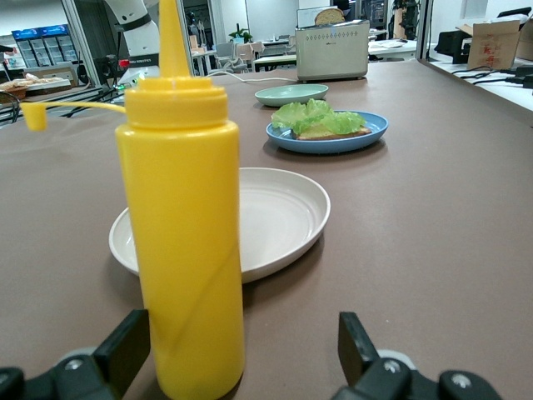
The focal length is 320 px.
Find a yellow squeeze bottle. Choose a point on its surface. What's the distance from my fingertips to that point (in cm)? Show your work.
Where the fingertips would meet: at (247, 318), depth ≈ 16.4 cm
Yellow squeeze bottle: at (178, 139), depth ≈ 10.9 cm
Forward = object depth − fingertip depth = 10.9 − 16.4 = -5.5 cm
Right of the fingertips ≈ -2.0 cm
Down from the fingertips ≈ -8.1 cm
Distance = √(forward² + right² + down²) = √((-5.5)² + (-2.0)² + (-8.1)²) = 10.0 cm
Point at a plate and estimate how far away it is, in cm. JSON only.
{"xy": [286, 207], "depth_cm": 32.7}
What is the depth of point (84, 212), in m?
0.378
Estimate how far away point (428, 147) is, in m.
0.462
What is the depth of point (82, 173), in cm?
50.2
